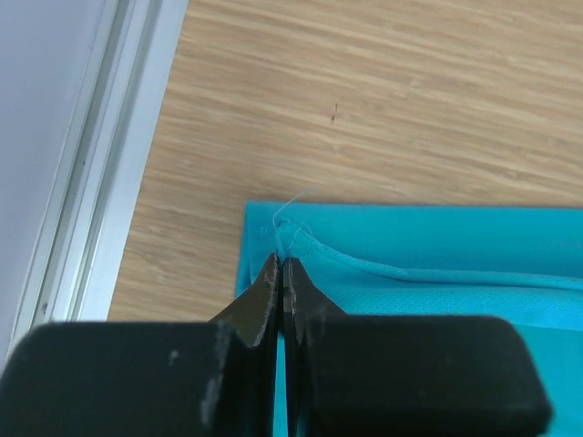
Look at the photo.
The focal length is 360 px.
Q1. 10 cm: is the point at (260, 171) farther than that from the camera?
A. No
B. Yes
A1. B. Yes

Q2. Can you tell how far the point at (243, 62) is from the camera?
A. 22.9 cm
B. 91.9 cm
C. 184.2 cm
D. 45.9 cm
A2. A. 22.9 cm

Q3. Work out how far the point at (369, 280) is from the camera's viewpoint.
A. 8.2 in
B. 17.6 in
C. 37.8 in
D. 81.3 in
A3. A. 8.2 in

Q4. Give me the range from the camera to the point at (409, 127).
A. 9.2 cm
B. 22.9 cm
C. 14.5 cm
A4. B. 22.9 cm

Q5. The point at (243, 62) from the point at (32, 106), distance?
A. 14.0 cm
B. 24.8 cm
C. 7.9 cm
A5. A. 14.0 cm

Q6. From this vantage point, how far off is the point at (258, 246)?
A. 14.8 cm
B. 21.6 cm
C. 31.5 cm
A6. B. 21.6 cm

